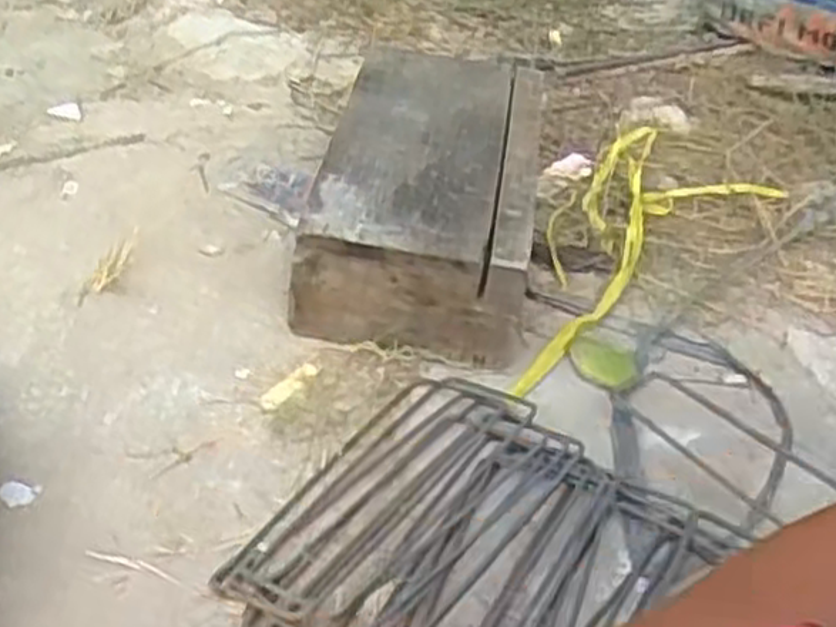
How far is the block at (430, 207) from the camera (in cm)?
96.4
